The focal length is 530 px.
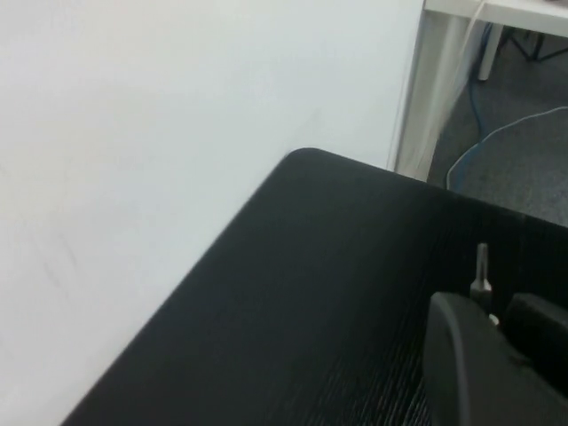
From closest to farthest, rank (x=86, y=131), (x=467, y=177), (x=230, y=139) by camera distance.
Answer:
(x=86, y=131), (x=230, y=139), (x=467, y=177)

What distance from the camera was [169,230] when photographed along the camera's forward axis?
41.6 centimetres

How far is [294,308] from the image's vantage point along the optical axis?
451mm

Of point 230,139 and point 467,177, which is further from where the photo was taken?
point 467,177

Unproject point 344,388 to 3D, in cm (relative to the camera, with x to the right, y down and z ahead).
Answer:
(4.7, 12.4, 39.7)

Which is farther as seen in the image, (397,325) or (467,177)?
(467,177)

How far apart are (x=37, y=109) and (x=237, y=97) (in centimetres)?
17.9

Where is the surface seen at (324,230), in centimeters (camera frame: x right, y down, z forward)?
(4.2, 1.0, 51.3)

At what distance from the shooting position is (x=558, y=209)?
5.255 feet

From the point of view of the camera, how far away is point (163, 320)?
0.452 m

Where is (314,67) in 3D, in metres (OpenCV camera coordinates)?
(0.034, -0.152, 0.537)

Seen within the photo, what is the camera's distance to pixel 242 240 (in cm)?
51.4

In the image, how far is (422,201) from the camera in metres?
0.528

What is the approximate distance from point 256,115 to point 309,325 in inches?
7.32

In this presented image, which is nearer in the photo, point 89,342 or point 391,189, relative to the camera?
point 89,342

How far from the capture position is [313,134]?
59.6 centimetres

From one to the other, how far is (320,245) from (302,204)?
2.34 inches

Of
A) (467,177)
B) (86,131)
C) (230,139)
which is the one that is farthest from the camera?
(467,177)

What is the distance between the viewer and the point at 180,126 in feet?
1.253

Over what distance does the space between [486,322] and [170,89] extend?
30.7cm

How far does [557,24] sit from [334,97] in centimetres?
39.9

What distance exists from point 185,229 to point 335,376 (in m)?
0.165

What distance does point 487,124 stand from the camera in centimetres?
191.3
